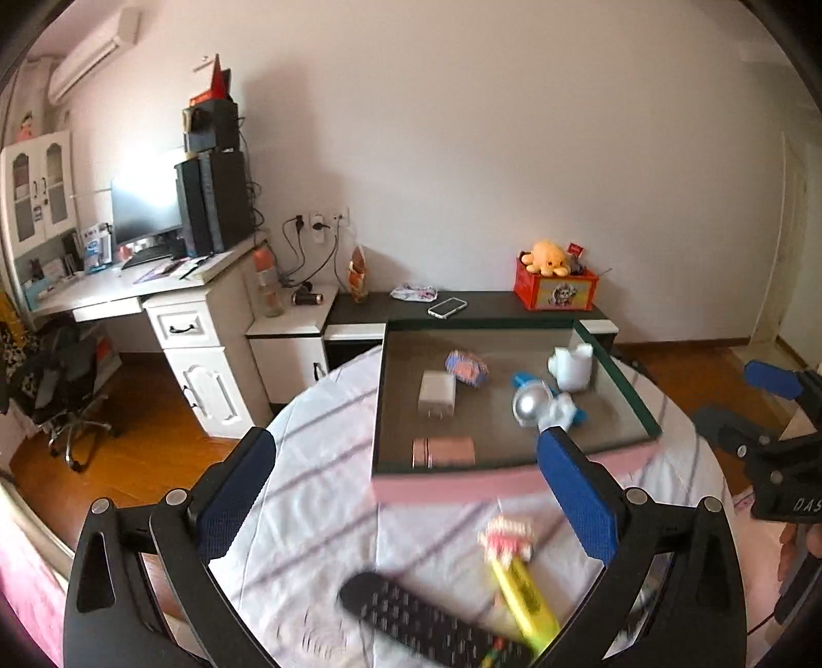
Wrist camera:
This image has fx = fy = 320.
Weighing the rose-gold box against the small pink toy @ (x=506, y=540) for camera distance, the nearer is the small pink toy.
Weighing the tray against the white desk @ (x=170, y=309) for camera distance, the nearer is the tray.
Weighing the colourful block toy @ (x=466, y=368) against the low black-and-white cabinet for camera distance, the nearer is the colourful block toy.
Weighing the yellow marker against the white holder for camera distance, the nearer is the yellow marker.
The Euclidean distance from the white charger @ (x=437, y=393) to the white holder @ (x=573, y=368) measures 7 in.
The white charger lies at roughly 13 in from the camera.
